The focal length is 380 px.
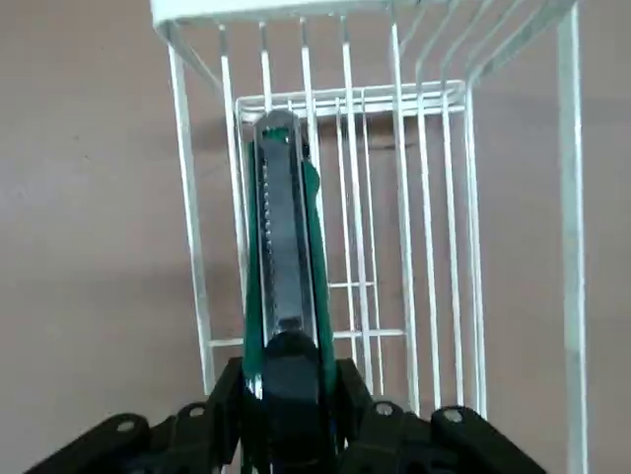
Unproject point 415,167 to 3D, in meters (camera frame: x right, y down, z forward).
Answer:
(0.083, -0.060, 0.319)

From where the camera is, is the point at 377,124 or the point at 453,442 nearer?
the point at 453,442

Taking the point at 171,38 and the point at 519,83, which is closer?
the point at 171,38

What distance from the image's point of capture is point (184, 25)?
5.95 inches

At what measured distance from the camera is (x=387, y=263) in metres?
0.324

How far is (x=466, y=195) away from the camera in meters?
0.320

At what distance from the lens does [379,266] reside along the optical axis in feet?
1.062

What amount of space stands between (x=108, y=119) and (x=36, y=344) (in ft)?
0.686

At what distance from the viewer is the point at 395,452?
86 millimetres

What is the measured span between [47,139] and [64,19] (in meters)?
0.101

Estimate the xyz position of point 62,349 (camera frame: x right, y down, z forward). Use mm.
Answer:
(-227, 99, 338)

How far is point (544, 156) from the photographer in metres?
0.318

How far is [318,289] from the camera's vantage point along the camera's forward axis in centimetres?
15.1

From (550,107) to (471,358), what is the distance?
223 millimetres

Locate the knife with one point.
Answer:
(281, 248)

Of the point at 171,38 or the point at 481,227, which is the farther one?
the point at 481,227

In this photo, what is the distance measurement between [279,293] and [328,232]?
0.577 ft

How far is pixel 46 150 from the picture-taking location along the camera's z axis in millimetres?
327
